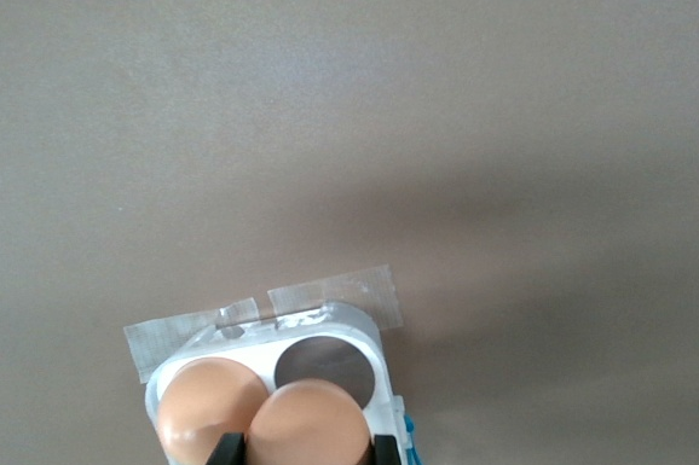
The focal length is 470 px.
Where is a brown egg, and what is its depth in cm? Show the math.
Position in the image: (213, 397)
Edges: (174, 457), (237, 362)
Apparent size = sqrt((237 - 174)^2 + (457 - 362)^2) = 114 px
Physical size: about 4.2 cm
Depth = focal length * physical size / apparent size = 470 * 4.2 / 114 = 17.3 cm
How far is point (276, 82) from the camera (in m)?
0.190
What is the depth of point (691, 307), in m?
0.208
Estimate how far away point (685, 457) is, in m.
0.230
